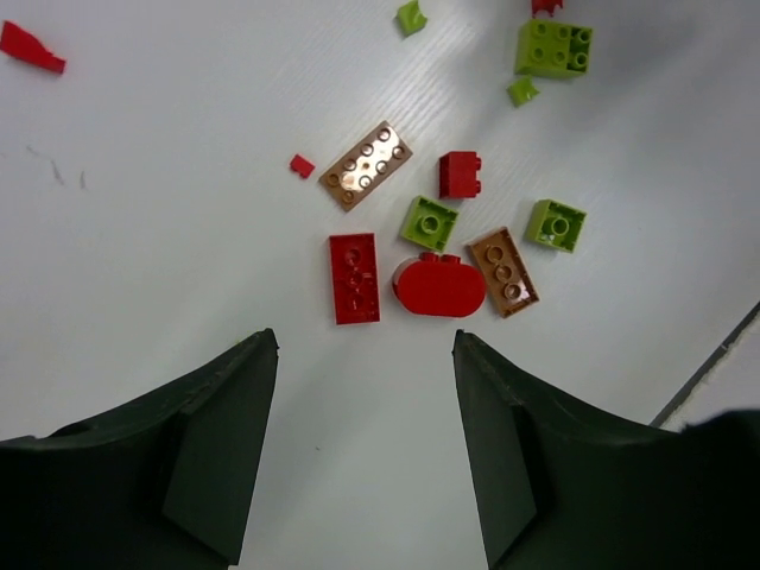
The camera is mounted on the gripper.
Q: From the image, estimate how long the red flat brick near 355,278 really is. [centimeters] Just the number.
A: 6.4
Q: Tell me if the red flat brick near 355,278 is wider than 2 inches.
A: No
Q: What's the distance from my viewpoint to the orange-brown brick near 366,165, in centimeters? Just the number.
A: 33.4
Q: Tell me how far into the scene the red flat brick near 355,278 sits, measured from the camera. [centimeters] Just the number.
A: 33.4
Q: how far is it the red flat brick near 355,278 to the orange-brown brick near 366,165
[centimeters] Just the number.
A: 8.1
